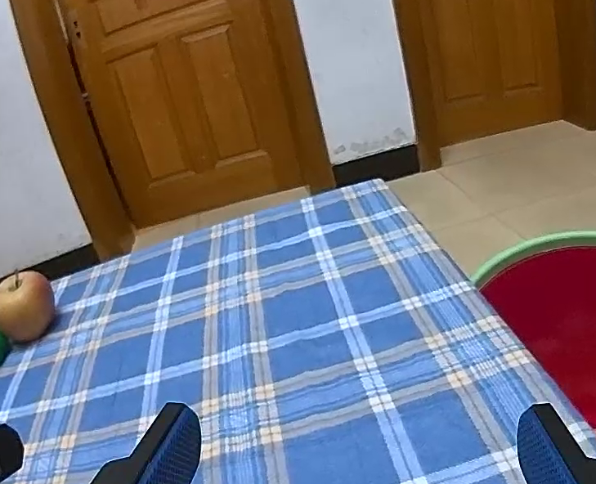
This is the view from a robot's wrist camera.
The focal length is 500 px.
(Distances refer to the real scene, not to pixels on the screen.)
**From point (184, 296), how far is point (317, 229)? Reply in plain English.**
Straight-line distance, point (184, 296) to point (317, 229): 0.14m.

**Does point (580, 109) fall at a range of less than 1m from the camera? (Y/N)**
N

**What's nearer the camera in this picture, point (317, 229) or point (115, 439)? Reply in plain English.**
Looking at point (317, 229) and point (115, 439), what sits nearer the lens is point (115, 439).

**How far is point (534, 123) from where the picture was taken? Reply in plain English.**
Point (534, 123) lies at roughly 2.22m from the camera.

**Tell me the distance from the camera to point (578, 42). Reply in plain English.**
The depth of point (578, 42) is 1.92m.

